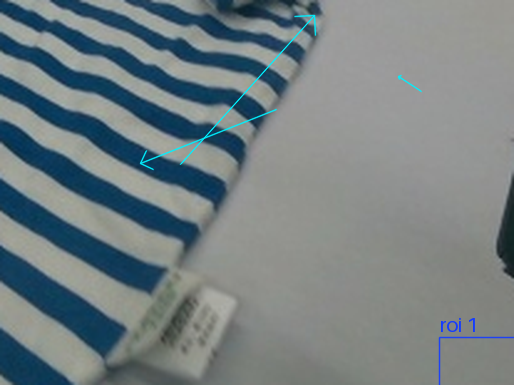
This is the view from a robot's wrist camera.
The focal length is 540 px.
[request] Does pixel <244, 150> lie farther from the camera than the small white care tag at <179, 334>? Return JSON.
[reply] {"result": true}
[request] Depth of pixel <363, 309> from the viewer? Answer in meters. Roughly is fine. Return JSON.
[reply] {"result_m": 0.15}
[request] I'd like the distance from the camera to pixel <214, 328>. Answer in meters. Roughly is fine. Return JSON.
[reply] {"result_m": 0.14}
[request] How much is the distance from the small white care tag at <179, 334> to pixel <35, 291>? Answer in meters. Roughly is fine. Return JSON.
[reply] {"result_m": 0.05}
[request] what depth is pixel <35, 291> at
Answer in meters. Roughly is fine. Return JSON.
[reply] {"result_m": 0.15}
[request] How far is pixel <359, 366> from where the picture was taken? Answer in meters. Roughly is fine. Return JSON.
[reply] {"result_m": 0.14}
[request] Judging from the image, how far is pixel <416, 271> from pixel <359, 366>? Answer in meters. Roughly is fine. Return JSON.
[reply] {"result_m": 0.03}
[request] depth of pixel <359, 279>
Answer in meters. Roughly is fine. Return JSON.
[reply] {"result_m": 0.16}
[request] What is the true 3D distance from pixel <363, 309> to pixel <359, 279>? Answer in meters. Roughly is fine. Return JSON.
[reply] {"result_m": 0.01}
